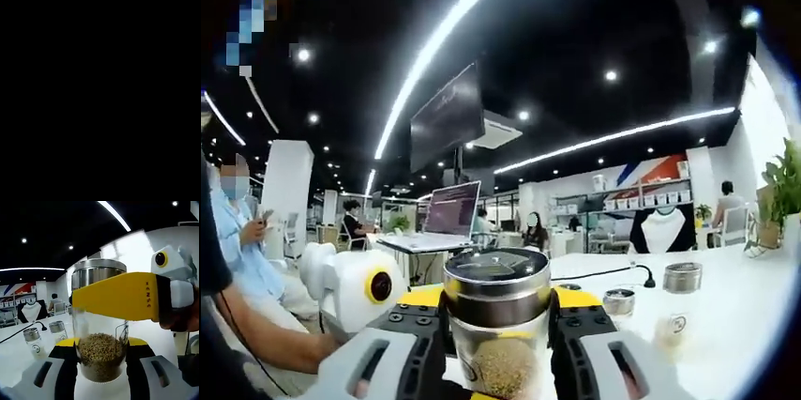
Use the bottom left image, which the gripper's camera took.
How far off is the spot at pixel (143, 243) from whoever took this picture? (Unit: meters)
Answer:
1.850 m
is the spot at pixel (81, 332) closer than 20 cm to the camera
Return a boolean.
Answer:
true
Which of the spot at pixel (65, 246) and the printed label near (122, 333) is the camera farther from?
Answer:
the spot at pixel (65, 246)
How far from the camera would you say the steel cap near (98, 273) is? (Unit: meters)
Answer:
0.065 m
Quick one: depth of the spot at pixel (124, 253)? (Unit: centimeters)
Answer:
228.4 cm
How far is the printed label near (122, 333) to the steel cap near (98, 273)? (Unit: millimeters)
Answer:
57 mm
